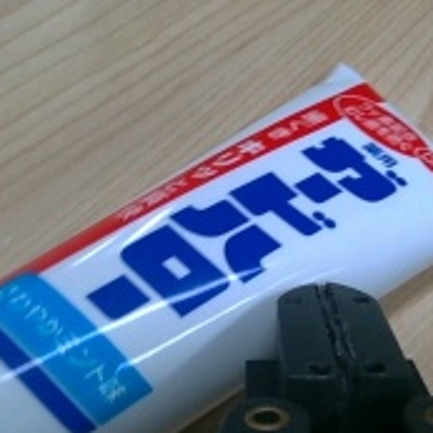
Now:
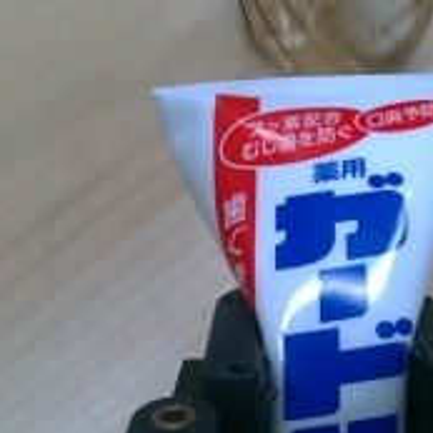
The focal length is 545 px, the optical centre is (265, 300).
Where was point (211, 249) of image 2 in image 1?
[18, 78]
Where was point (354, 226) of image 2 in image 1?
moved
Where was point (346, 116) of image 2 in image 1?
moved
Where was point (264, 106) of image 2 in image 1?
moved
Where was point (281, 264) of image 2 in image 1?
moved
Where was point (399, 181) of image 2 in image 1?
moved
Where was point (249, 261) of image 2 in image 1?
moved
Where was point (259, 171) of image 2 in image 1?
moved
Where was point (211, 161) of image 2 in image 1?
moved
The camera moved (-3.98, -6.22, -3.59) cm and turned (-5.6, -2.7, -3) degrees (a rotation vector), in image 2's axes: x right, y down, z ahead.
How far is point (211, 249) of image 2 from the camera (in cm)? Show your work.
Match in image 1: (18, 78)
Lens distortion: small
Corrected for the turn = (18, 78) rotated by (5.6, 2.7, 3) degrees = (51, 6)
Disparity in y = 6 - 249 = -243 px
Pixels from centre = 6 - 300 = -294 px
Depth = (focal length · move down - pixels from centre · move ahead) / disparity = (545 · (-6.22) - (-294) · (-3.59)) / (-243) = (-3389.9 - 1055.46) / (-243) = -4445.36 / (-243) = 18.3 cm
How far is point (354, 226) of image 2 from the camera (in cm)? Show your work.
Match in image 1: it moved, so can't triangulate
Depth ≈ 8.3 cm
